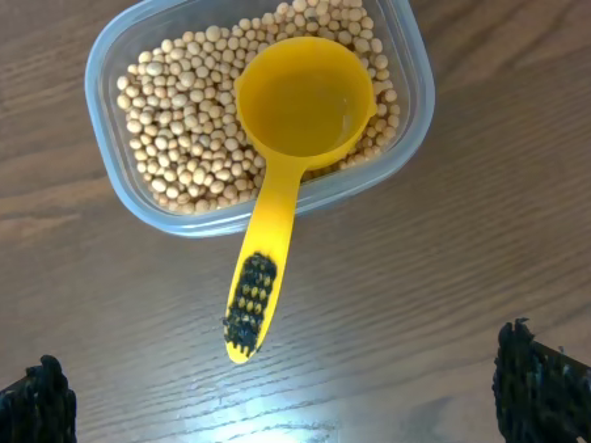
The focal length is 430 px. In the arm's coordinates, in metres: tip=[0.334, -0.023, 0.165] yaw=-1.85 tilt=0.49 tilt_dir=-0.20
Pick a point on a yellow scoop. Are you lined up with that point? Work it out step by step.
Yellow scoop: at (304, 85)
Where the gripper would land: (281, 307)
Gap right in the picture ≈ 0.013 m
Gap up in the picture ≈ 0.117 m
Picture right, in the arm's axes = (cos(yaw), sin(yaw)) = (cos(-1.85), sin(-1.85)) = (-0.276, -0.961)
Picture up, in the arm's axes = (-sin(yaw), cos(yaw)) = (0.961, -0.276)
Move = gap right × picture right + gap up × picture up = 0.013 × (-0.276, -0.961) + 0.117 × (0.961, -0.276) = (0.109, -0.045) m
Target = tip + move = (0.334, -0.023) + (0.109, -0.045) = (0.443, -0.068) m
Length of the move = √(0.109² + (-0.045)²) = 0.118 m
Lined up (within 0.02 m)? 0.118 ≥ 0.02, so no
